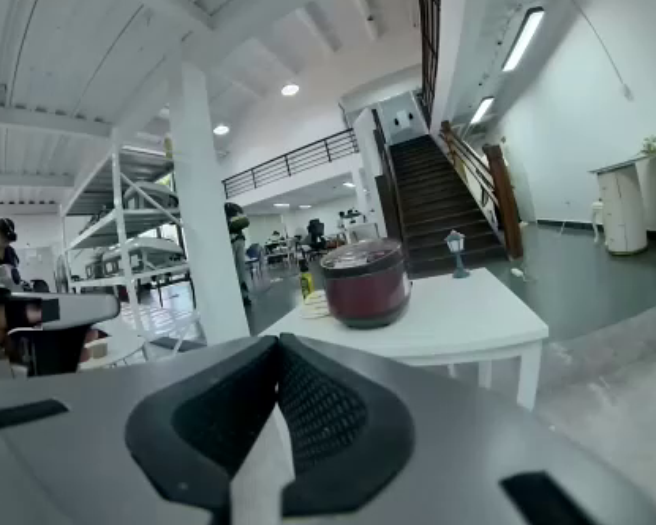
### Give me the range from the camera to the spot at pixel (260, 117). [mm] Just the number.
7340

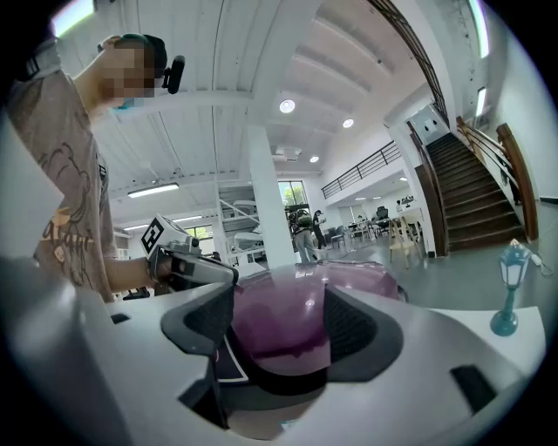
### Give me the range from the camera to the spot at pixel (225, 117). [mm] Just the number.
1547

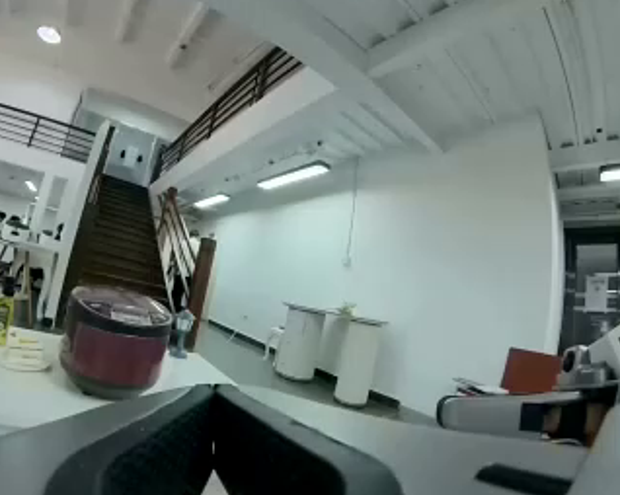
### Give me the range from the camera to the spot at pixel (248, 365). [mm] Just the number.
3055

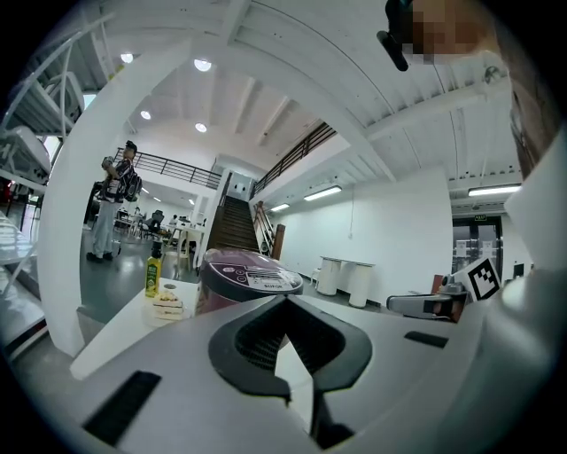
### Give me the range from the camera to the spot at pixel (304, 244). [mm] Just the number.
4151

